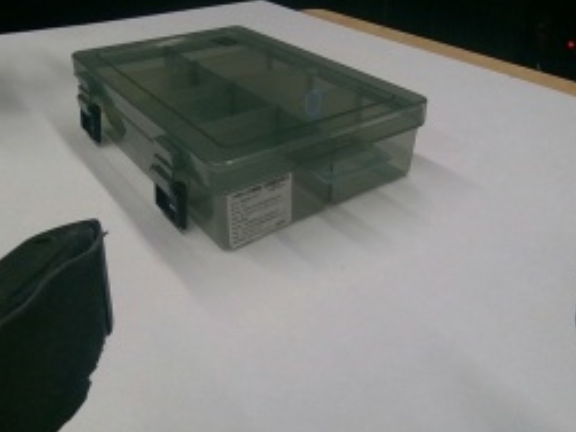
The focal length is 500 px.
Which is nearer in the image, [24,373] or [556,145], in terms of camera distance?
[24,373]

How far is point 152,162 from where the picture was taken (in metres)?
0.26

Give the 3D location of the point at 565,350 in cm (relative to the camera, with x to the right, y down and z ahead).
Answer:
(10.2, 5.0, 18.2)

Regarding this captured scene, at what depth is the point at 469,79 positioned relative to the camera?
0.43 m

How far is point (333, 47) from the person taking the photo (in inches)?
20.15

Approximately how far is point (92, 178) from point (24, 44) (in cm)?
31.0

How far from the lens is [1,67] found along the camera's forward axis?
1.478ft

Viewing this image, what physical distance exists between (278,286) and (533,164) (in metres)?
0.19

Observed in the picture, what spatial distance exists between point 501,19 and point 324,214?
1.43 metres

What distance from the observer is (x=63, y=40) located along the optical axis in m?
0.53

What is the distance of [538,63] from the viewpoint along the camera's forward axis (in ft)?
5.61

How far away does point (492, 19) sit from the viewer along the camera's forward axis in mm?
1435

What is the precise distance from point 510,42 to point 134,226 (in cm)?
149.1

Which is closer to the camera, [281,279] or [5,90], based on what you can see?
[281,279]

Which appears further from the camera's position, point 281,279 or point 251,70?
point 251,70

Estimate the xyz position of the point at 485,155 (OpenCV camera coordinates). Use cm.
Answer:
(12.6, -3.9, 31.5)

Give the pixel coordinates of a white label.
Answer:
[258, 210]

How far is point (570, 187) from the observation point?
0.28m
